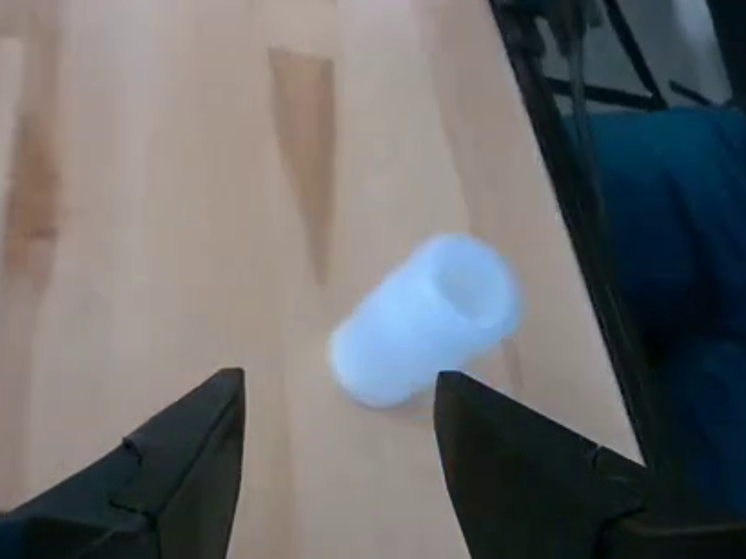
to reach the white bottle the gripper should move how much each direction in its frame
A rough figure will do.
right by 3 centimeters; up by 0 centimeters; forward by 4 centimeters
